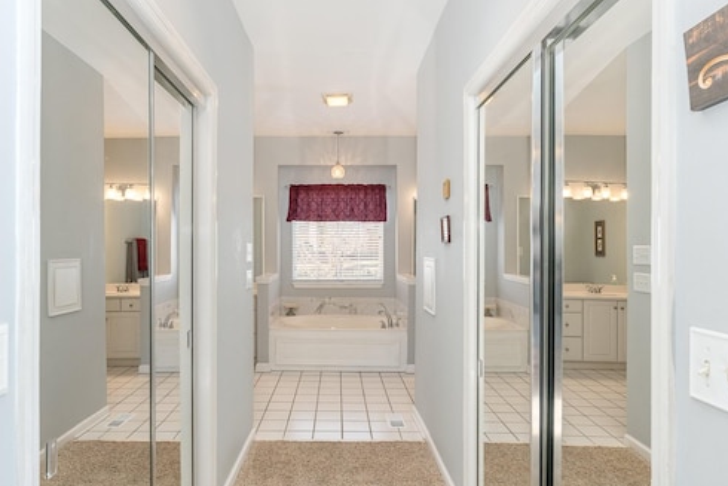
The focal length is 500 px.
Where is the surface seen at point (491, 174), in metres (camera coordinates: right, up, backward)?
(0.53, 0.29, -2.16)

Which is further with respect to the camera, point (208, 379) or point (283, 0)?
point (283, 0)

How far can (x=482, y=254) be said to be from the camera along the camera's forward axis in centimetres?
221

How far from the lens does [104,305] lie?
4.71 feet

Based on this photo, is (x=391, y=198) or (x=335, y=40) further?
(x=391, y=198)

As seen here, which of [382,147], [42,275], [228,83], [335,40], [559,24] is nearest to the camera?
[42,275]

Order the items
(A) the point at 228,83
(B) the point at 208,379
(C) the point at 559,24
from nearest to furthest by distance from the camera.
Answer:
(C) the point at 559,24 < (B) the point at 208,379 < (A) the point at 228,83

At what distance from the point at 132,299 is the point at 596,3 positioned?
1.63 metres

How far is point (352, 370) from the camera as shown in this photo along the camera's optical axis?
5348mm

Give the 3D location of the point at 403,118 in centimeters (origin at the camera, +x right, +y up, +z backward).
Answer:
(40, 131, -537)

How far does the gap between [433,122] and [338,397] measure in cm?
254

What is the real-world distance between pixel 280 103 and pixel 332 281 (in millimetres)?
2545

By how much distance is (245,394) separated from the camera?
10.0 ft

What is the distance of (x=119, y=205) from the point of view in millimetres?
1541

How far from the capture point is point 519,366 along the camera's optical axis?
188 centimetres

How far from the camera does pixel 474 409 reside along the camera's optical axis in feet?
7.42

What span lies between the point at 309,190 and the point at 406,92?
7.56ft

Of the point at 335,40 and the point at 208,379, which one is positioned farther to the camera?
the point at 335,40

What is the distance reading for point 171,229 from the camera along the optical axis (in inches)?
77.8

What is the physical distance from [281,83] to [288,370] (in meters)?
2.95

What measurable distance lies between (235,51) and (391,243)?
13.1 ft

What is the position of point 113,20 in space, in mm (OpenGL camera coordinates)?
(-747, 662, -1465)

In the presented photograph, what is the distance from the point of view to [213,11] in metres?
2.39
